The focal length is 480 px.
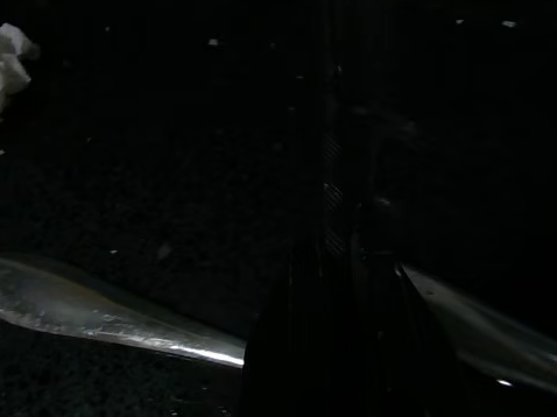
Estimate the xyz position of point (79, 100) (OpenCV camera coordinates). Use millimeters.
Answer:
(-68, -37, 161)

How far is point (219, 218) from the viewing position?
5.09 inches

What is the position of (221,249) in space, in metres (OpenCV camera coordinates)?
(-0.014, 0.011, 0.124)

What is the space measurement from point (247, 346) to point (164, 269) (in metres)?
0.051

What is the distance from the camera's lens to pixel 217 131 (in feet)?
0.480

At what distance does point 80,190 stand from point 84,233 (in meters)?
0.016

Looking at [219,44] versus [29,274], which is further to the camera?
[219,44]

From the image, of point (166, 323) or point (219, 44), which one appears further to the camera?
point (219, 44)

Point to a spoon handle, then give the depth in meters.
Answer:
[89, 309], 0.123 meters

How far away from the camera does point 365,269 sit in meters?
0.086

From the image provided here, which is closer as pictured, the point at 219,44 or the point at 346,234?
the point at 346,234

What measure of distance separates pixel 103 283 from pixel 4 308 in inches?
0.98

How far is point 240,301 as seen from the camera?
11.7 centimetres

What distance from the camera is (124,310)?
124 millimetres

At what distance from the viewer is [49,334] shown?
0.407ft

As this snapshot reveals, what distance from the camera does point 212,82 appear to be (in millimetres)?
157

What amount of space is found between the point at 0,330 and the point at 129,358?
0.116ft

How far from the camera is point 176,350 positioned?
11.7cm
